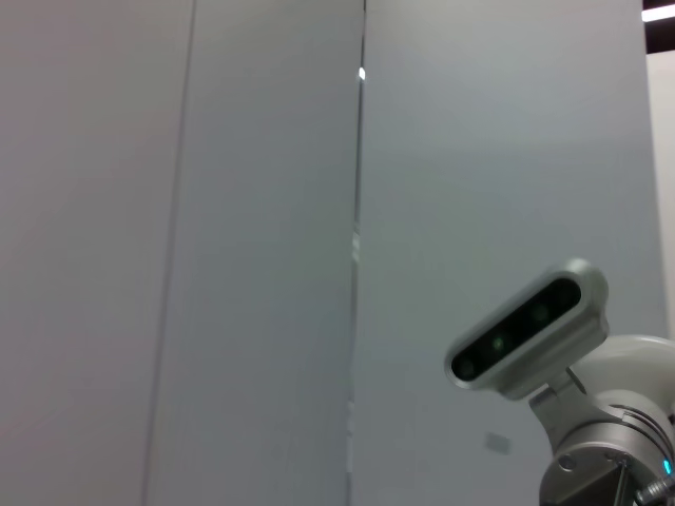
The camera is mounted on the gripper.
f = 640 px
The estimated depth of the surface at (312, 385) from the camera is 81.0 centimetres.
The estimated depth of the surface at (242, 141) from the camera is 69.1 centimetres.
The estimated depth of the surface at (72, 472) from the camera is 46.1 centimetres.
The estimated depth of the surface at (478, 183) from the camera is 90.2 centimetres.
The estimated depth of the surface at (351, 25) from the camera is 99.2 centimetres.
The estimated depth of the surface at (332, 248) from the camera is 88.6 centimetres.
